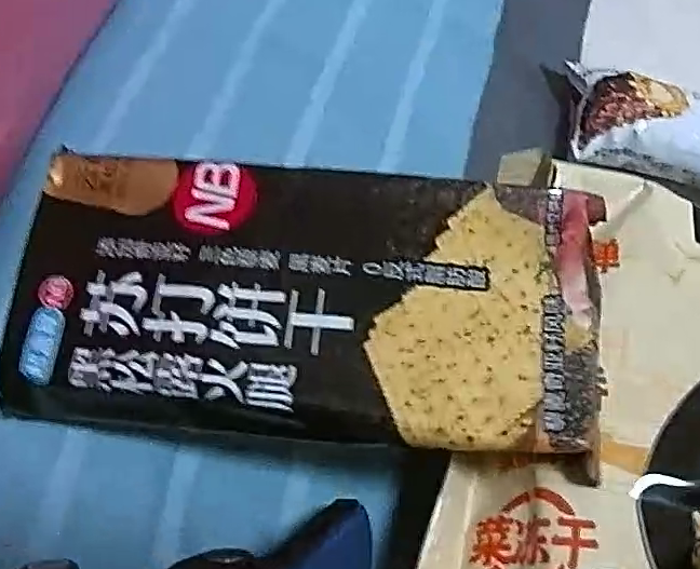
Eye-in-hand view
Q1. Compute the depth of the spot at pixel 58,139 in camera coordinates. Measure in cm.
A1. 17.1 cm

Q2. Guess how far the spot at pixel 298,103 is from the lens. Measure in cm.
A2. 19.9 cm

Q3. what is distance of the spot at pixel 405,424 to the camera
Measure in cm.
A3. 13.9 cm

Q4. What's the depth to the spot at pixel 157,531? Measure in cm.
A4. 14.1 cm

